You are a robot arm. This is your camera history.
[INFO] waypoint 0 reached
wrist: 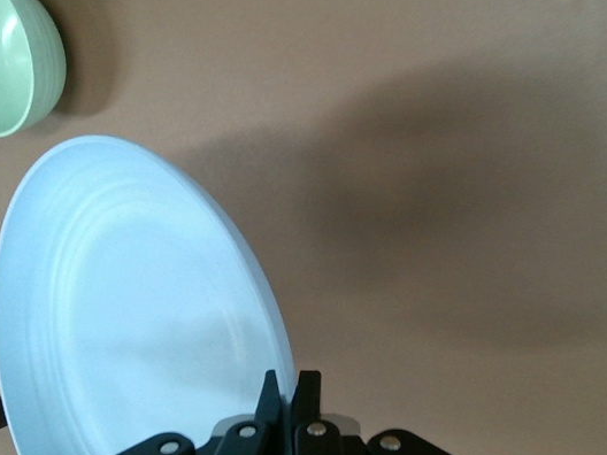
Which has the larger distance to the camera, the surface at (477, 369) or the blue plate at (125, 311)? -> surface at (477, 369)
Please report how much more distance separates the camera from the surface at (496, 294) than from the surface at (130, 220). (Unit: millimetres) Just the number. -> 110
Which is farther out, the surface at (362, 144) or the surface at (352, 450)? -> surface at (362, 144)
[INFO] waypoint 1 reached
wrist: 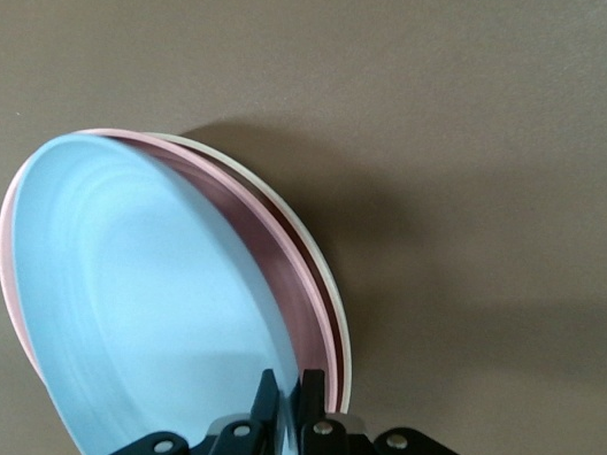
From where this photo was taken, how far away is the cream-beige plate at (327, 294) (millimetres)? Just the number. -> 174
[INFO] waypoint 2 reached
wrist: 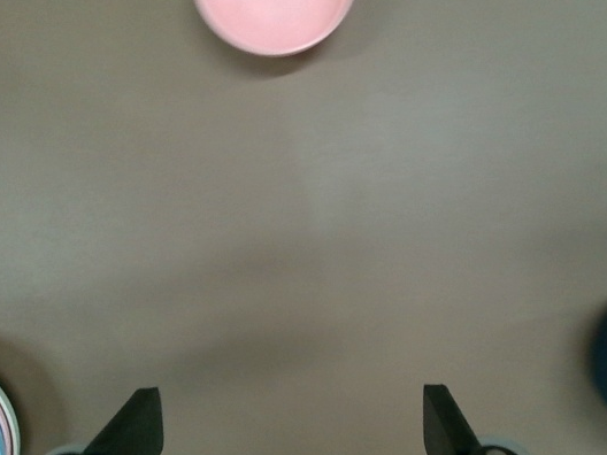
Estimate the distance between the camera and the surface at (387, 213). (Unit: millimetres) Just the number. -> 429
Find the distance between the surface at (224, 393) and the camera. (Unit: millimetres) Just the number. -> 448
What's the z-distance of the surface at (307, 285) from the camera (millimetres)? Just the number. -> 437
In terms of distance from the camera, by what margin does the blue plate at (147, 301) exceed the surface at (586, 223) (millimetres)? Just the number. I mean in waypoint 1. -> 52
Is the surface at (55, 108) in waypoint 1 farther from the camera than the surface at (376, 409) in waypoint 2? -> no
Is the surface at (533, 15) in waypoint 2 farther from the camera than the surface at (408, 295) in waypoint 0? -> yes
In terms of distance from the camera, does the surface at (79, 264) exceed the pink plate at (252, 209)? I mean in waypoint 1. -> yes
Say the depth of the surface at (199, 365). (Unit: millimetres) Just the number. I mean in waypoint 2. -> 448
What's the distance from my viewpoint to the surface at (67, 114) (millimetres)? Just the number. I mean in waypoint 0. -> 418
